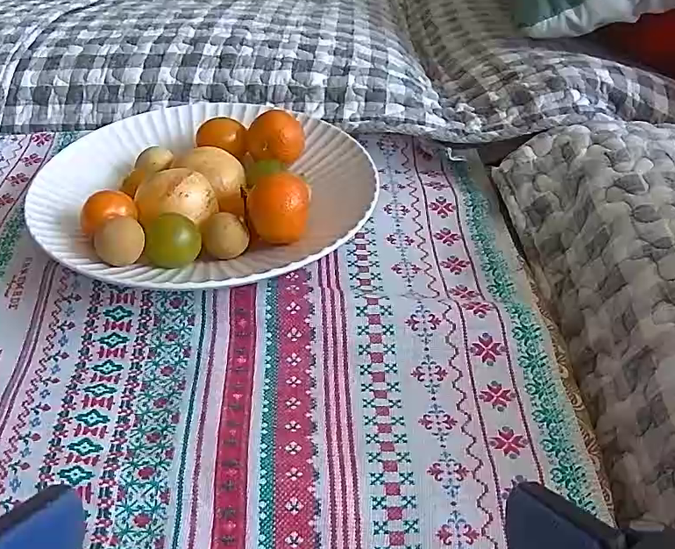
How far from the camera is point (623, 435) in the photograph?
29.2 centimetres

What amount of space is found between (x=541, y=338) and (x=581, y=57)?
0.30 m

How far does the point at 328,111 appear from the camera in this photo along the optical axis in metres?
0.48

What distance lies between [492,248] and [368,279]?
8.7cm

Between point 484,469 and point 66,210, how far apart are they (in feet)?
0.92

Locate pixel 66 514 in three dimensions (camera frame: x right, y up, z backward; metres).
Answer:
(-0.050, -0.044, -0.108)

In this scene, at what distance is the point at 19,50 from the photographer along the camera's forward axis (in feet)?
1.65

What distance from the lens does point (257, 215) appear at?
0.35 metres

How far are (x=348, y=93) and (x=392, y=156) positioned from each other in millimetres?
59

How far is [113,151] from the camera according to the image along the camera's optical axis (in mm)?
428

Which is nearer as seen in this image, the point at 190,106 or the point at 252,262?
the point at 252,262

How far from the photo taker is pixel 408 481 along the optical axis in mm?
267

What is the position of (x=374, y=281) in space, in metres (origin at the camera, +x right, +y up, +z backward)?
(0.021, -0.004, -0.376)

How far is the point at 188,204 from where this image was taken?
0.35 m

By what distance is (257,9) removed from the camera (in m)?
0.62

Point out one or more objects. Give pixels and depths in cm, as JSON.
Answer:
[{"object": "big yellow fruit", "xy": [177, 195], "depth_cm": 35.0}, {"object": "striped cloth", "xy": [265, 409], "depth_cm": 29.8}, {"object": "white plate", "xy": [344, 164], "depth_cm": 41.3}, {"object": "green fruit", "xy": [173, 238], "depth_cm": 33.2}]

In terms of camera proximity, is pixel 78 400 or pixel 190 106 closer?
pixel 78 400
